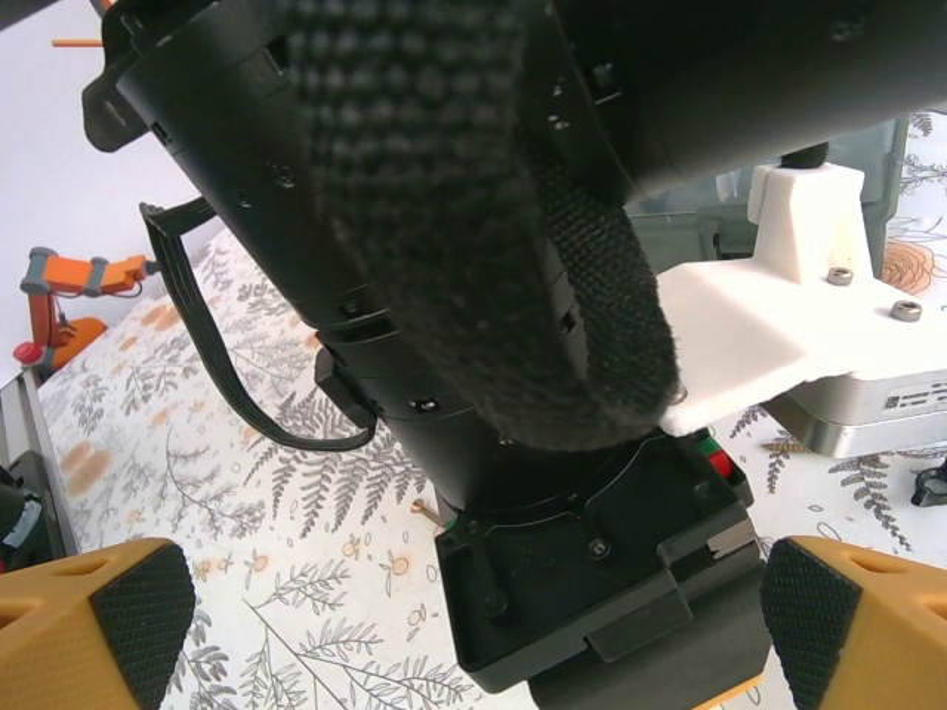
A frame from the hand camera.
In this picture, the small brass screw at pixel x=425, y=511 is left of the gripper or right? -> Left
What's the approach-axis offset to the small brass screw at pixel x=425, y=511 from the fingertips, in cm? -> About 14.6 cm
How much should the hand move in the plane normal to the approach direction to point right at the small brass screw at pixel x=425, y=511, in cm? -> 2.4 cm to the left / 11.7 cm down
